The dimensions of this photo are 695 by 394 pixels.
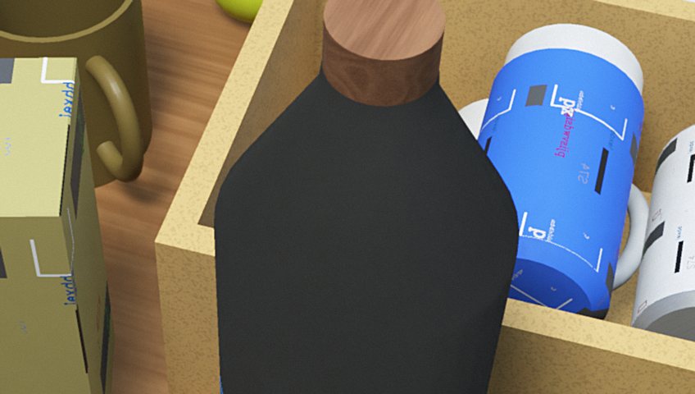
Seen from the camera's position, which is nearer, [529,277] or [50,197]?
[50,197]

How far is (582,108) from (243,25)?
0.900 ft

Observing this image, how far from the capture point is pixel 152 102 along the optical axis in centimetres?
75.9

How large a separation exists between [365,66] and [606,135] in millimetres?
253

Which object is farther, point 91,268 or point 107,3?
point 107,3

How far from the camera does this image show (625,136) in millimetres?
588

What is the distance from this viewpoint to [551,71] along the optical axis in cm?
59.4

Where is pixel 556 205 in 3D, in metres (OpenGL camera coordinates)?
(0.079, -0.003, -0.547)

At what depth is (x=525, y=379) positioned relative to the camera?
551 mm

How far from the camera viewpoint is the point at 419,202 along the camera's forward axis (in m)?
0.372

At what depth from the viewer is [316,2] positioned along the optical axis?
692 mm

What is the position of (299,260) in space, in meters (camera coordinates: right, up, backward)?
(-0.013, -0.017, -0.380)

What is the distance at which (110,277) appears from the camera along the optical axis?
0.684 metres

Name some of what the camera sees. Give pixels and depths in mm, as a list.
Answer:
- jar [566, 160]: 562 mm

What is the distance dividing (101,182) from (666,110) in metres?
0.280

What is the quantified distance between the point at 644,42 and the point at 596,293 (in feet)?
0.526

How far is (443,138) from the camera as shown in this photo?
37.3 centimetres

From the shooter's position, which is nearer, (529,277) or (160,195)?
(529,277)
